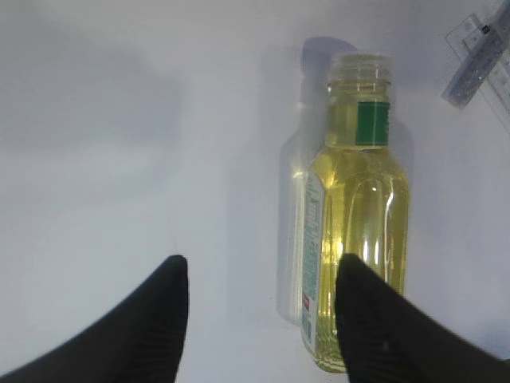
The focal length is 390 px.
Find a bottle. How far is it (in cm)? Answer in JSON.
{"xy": [356, 195], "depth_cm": 24.6}
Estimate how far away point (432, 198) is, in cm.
31.6
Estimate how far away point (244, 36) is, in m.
0.283
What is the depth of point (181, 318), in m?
0.109
